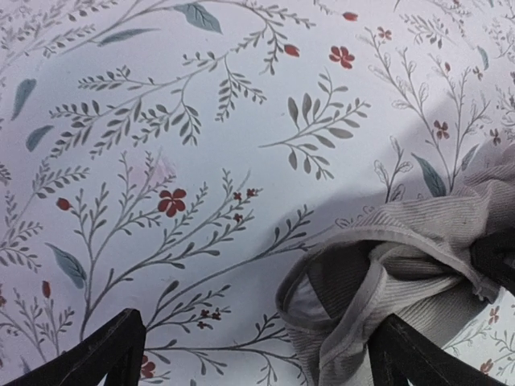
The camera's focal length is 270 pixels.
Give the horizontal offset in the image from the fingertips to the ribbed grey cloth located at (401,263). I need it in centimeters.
6.1 cm right
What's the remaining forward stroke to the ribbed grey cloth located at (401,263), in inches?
approximately 0.6 in
